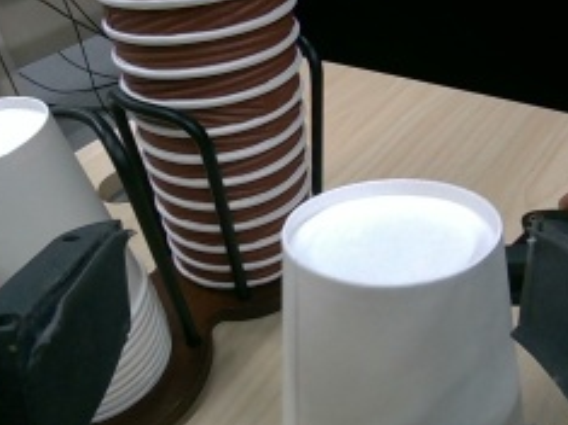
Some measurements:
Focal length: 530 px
1. Please compare point (49, 83) and point (73, 167) and say which is nearer to the camera.
point (73, 167)
2. Please compare point (540, 172) and point (80, 88) and say which is nearer to the camera.
point (540, 172)
3. Please compare point (235, 225) and point (363, 150) and say which is nearer to the camera.
point (235, 225)
4. From the viewpoint of this shot, is point (528, 146) under 86 centimetres away? Reply YES or NO.
YES.
